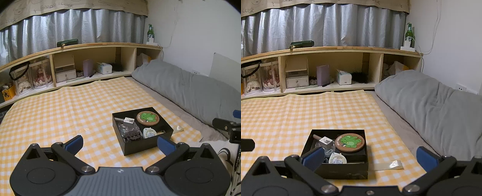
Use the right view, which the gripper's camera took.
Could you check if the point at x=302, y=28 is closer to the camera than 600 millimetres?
No
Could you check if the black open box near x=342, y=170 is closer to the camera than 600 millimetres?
Yes
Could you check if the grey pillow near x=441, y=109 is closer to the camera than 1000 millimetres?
Yes
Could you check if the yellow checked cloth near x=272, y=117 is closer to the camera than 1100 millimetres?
Yes
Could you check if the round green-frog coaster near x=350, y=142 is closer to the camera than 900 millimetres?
Yes
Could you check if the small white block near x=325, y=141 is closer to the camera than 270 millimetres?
No
